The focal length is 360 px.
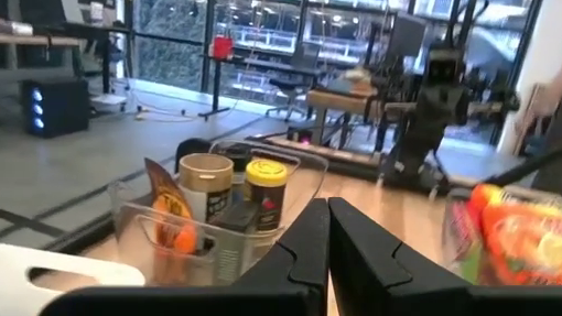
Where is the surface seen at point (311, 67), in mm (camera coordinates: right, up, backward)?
(383, 1129, -4426)

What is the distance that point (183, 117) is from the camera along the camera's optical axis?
459.6 centimetres

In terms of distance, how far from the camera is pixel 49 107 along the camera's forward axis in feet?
10.681

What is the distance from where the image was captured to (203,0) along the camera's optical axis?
15.241 feet

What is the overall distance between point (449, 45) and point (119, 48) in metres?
5.172

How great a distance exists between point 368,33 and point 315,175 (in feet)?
12.619

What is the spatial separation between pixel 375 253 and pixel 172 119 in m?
4.575

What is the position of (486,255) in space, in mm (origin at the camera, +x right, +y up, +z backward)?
(191, -91, -321)

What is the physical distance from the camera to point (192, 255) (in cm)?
34.2

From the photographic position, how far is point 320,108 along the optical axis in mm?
2075

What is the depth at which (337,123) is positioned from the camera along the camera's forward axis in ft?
9.958

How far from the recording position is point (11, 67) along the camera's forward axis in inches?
128.17

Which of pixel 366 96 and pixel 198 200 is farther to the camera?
pixel 366 96

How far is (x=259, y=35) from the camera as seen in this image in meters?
4.548

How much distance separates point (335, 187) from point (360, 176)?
0.091 metres

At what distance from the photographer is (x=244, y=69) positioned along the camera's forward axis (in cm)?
468.4

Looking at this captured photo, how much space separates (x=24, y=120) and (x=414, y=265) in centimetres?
403.0

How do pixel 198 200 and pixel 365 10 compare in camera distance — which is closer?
pixel 198 200

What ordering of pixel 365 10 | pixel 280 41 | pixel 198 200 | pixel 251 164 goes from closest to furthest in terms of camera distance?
pixel 198 200 → pixel 251 164 → pixel 365 10 → pixel 280 41

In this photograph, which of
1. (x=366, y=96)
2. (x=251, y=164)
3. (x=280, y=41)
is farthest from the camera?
(x=280, y=41)

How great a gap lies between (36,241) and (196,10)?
3.735m

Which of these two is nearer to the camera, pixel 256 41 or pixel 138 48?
pixel 256 41

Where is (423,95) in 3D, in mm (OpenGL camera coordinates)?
(219, 97, -535)
